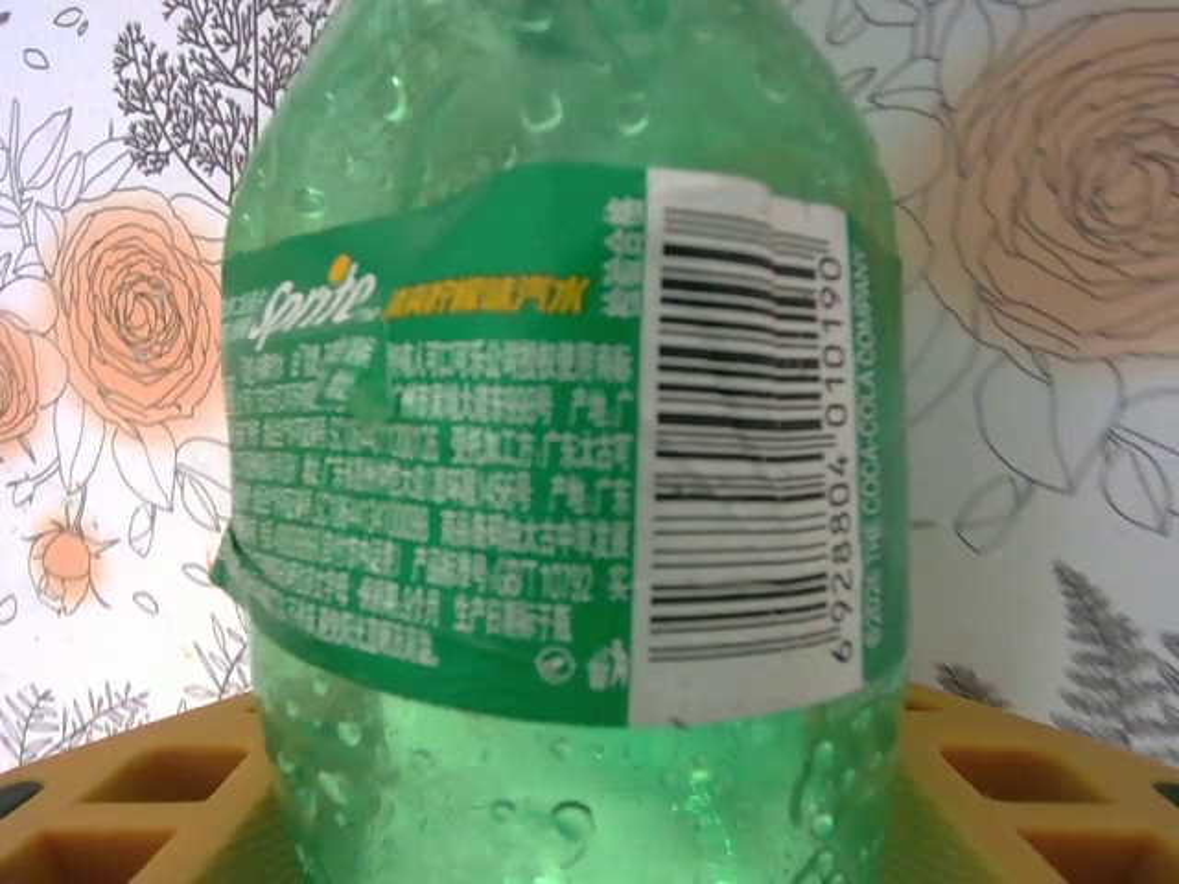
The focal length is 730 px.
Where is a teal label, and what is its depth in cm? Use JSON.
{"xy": [529, 437], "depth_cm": 5.3}
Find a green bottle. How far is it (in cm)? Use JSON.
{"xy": [562, 560], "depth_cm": 5.3}
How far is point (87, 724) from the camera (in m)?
0.15
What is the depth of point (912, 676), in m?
0.10
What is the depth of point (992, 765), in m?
0.07
